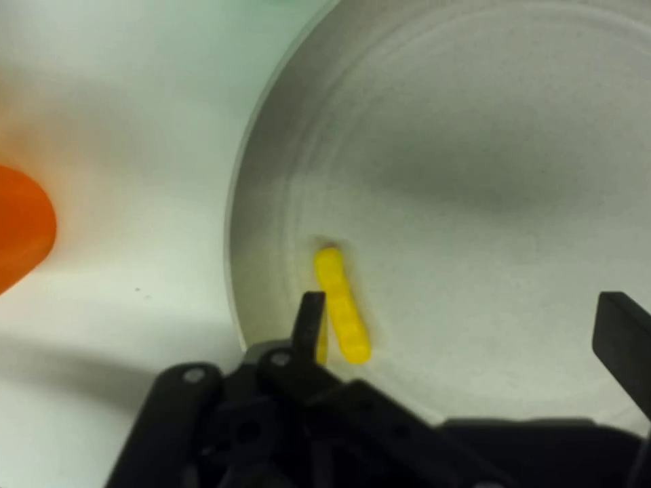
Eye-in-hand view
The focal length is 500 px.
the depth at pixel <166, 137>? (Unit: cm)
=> ~22.3 cm
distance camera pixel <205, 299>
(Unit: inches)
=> ~9.1 in
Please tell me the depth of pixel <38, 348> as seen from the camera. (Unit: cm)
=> ~24.2 cm
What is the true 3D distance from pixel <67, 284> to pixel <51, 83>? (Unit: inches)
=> ~3.5 in
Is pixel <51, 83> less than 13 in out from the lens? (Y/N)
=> Y
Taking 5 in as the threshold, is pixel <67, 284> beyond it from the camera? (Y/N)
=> Y
